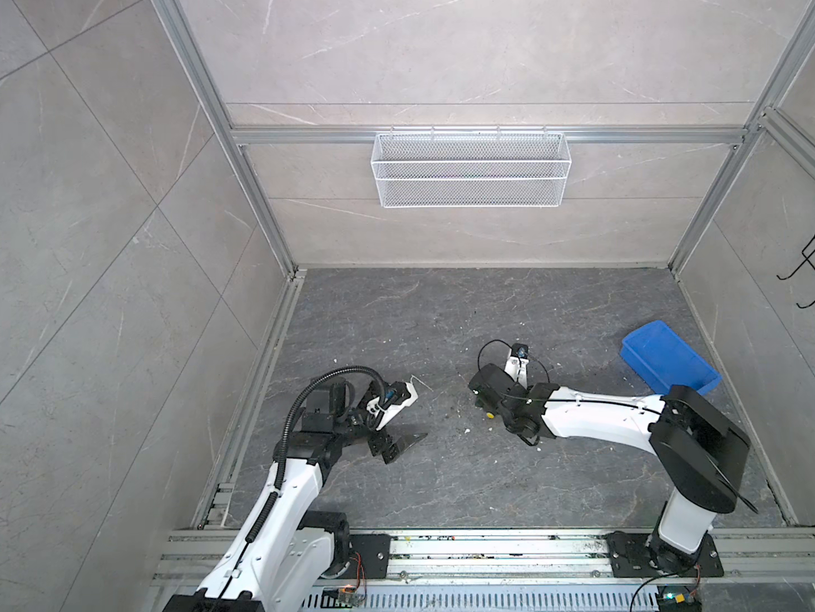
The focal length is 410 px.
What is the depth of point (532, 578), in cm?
73.1
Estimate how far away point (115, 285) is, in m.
0.653
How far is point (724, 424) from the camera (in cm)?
49.4
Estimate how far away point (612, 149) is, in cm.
99.3
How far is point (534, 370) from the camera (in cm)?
101.0
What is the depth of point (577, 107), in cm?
90.8
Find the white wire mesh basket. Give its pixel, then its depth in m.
(405, 176), 0.959 m
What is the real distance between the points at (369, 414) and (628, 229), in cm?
89.8
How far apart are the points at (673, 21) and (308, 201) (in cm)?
92.9
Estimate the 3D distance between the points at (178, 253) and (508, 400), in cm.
69.6
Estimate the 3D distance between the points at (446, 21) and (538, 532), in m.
0.995
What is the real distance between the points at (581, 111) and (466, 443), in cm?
78.6
